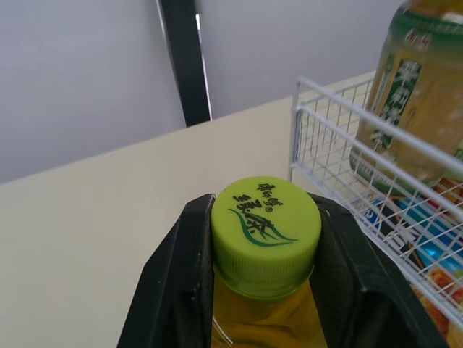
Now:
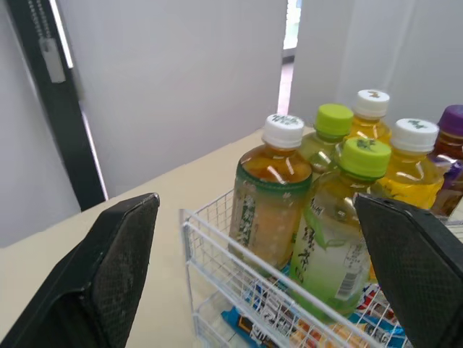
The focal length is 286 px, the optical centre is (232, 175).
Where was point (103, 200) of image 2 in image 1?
[208, 119]
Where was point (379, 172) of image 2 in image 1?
out of view
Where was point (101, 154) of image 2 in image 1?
[211, 73]
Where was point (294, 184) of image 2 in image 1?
out of view
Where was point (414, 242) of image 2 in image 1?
on the gripper
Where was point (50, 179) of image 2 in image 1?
[162, 93]
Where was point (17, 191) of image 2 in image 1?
[135, 100]
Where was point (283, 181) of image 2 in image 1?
out of view
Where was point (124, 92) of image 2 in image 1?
[241, 1]
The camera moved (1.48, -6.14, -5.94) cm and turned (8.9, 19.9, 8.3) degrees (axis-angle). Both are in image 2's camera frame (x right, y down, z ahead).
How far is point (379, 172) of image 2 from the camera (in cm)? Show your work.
In image 1: out of view, so can't triangulate
Estimated depth ≈ 18.4 cm
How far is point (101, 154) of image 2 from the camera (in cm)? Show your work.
In image 1: (211, 73)
Lens distortion: small
Corrected for the turn = (211, 73) rotated by (-8.9, -19.9, -8.3) degrees = (95, 125)
Disparity in y = 125 - 154 = -29 px
Pixels from centre = 125 - 175 = -50 px
Depth = (focal length * move down - pixels from centre * move ahead) / disparity = (286 * (-6.14) - (-50) * (-5.94)) / (-29) = (-1756.04 - 297) / (-29) = -2053.04 / (-29) = 70.8 cm
